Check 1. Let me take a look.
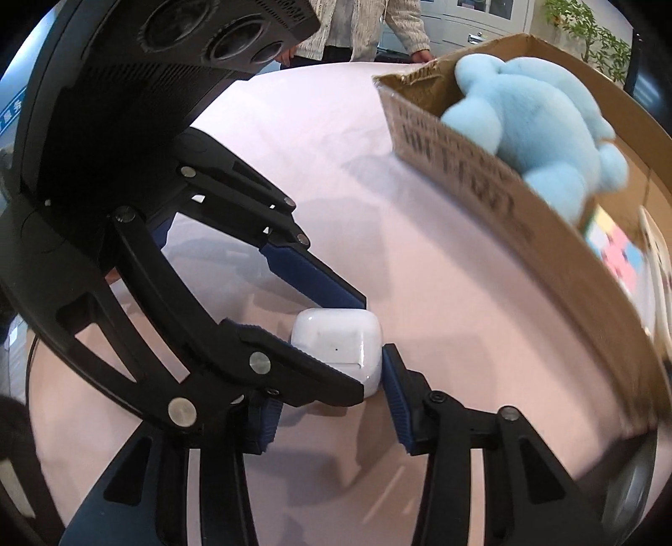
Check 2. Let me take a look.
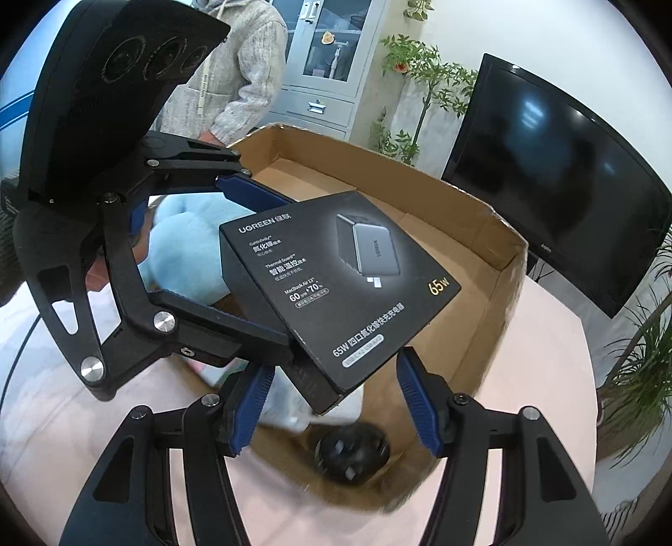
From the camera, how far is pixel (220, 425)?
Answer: ~7 cm
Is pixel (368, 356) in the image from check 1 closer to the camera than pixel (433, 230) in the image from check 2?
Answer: yes
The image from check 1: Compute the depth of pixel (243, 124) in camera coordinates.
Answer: ~28 cm
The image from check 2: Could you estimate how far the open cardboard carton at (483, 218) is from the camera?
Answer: ~27 cm
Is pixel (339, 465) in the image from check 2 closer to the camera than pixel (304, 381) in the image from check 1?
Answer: no
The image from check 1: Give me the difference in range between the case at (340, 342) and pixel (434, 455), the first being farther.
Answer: ~7 cm
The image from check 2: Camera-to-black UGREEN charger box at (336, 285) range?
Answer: ~12 cm
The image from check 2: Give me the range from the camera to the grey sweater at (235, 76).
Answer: ~53 cm
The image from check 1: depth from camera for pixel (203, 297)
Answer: ~17 cm
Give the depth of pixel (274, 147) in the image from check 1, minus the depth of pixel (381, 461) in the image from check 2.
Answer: 9 cm
